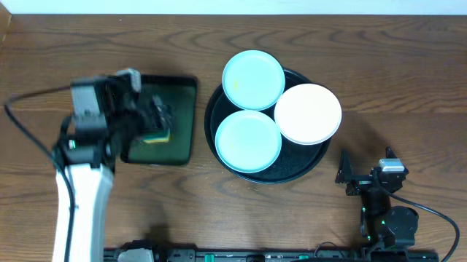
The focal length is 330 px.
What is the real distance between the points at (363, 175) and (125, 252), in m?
0.52
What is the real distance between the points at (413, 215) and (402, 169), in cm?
13.5
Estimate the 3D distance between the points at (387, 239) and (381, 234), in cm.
1.7
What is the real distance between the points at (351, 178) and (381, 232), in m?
0.12
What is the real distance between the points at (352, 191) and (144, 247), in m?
0.45
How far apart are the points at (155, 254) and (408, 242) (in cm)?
48.6
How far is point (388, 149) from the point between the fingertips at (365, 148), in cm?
4.9
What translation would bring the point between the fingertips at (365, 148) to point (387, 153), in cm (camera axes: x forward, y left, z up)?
-0.3, -4.8, -1.1
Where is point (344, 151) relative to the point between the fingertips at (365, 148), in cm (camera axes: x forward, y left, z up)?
-1.3, 5.3, -0.6
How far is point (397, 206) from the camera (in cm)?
60.1
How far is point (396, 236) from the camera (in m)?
0.58
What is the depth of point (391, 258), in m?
0.63
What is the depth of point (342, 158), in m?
0.75
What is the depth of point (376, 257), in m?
0.64
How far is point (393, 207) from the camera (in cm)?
60.1
